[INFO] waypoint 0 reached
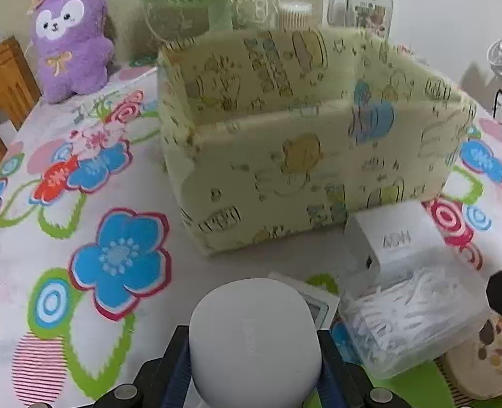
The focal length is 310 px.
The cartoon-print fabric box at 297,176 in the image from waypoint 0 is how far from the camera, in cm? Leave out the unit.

16.0

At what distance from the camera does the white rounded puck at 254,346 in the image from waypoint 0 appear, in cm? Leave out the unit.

9.4

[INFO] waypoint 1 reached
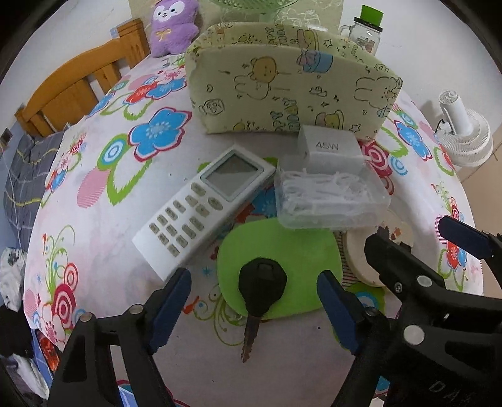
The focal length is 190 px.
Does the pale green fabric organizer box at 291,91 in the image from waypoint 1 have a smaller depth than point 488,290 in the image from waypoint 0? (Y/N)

N

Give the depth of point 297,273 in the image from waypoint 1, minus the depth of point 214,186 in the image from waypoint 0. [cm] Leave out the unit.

-2.4

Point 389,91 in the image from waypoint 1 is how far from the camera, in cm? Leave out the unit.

11.5

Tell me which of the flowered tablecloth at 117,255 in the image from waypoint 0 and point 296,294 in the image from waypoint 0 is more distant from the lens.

flowered tablecloth at 117,255 in the image from waypoint 0

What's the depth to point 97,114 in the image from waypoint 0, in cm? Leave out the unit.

35.9

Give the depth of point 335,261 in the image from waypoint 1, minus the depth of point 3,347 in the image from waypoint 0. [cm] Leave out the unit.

-2.6

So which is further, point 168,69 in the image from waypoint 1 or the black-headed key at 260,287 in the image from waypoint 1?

point 168,69 in the image from waypoint 1

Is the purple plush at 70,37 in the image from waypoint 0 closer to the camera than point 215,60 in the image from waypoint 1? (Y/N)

N

